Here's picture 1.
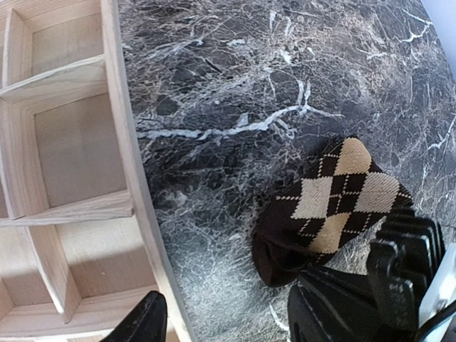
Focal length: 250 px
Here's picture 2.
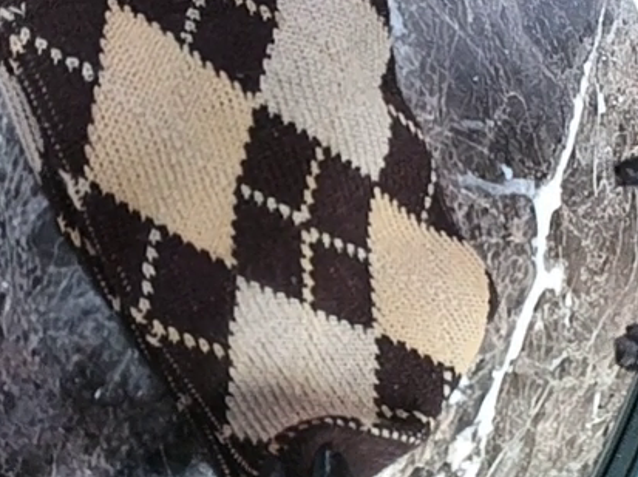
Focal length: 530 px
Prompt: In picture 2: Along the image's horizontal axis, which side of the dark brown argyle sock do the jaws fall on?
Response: Right

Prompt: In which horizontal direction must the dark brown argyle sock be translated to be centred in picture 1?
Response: Left

